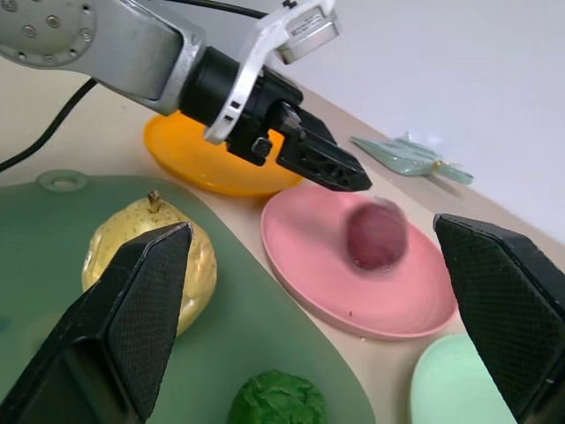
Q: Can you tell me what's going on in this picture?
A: A robotic gripper hangs over a tabletop with a pink plate holding a dark red round object, an orange dish, a pale green dish, and a green board with a yellowish fruit-like object and a leafy green ball near it.
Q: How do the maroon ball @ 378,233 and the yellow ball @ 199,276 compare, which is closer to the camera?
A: The yellow ball.
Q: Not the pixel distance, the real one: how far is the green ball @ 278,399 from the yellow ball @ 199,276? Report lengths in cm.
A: Roughly 7.2 centimetres.
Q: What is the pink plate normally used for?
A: Serving or holding food.
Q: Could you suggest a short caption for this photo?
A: A robot arm reaches over a table set with colorful plates and round objects.
